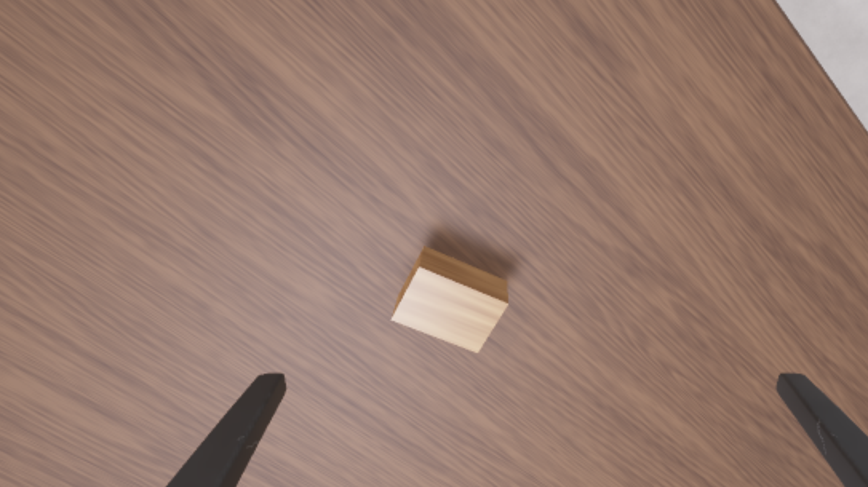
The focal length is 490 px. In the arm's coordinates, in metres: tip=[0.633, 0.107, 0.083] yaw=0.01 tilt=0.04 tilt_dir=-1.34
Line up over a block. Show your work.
Block: pixel (451, 300)
Spot straight below the gripper: (512, 176)
Error right in the picture ≈ -0.027 m
Error up in the picture ≈ -0.054 m
Picture right, in the arm's axes = (cos(yaw), sin(yaw)) = (cos(0.01), sin(0.01)) = (1.000, 0.010)
Picture up, in the arm's axes = (-sin(yaw), cos(yaw)) = (-0.010, 1.000)
Move = error right · picture right + error up · picture up = -0.027 · (1.000, 0.010) + (-0.054) · (-0.010, 1.000) = (-0.026, -0.054) m
New position = tip + move = (0.633, 0.107) + (-0.026, -0.054) = (0.607, 0.053) m
Length of the move = √((-0.026)² + (-0.054)²) = 0.060 m
Lined up before moving (within 0.02 m)? 0.060 ≥ 0.02, so no
